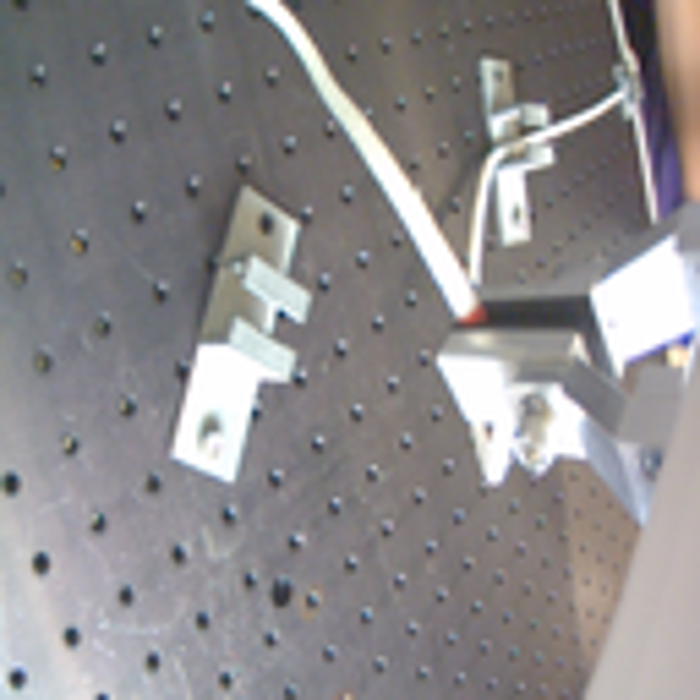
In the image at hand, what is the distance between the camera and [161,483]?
0.22 meters

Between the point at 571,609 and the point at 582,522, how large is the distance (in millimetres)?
51

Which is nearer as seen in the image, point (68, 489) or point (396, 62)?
point (68, 489)

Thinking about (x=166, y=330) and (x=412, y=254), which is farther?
(x=412, y=254)

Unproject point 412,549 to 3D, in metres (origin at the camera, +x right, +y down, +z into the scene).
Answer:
(0.035, 0.078, 0.301)

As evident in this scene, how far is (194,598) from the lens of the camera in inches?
8.85

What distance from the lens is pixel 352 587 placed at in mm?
275

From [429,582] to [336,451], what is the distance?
3.40 inches

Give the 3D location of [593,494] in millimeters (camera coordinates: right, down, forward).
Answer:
(192, 82, 421)

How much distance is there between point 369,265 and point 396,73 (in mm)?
83

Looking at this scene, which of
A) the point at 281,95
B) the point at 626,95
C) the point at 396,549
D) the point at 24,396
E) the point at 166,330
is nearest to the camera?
the point at 24,396

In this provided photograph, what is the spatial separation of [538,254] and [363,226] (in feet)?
0.50

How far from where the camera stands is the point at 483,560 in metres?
0.34

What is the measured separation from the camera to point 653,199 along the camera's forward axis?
1.703ft

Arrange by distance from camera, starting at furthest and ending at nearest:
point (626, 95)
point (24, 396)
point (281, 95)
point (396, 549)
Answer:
1. point (626, 95)
2. point (396, 549)
3. point (281, 95)
4. point (24, 396)

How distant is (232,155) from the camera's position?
23.9cm

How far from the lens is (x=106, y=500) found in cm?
20.4

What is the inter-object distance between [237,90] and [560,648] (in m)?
0.36

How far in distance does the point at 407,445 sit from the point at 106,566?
15.9 centimetres

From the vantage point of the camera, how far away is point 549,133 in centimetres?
37.9

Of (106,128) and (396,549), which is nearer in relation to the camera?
(106,128)

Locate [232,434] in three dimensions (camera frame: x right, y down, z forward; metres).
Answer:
(-0.047, 0.025, 0.235)

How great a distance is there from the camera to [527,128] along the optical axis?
366 millimetres
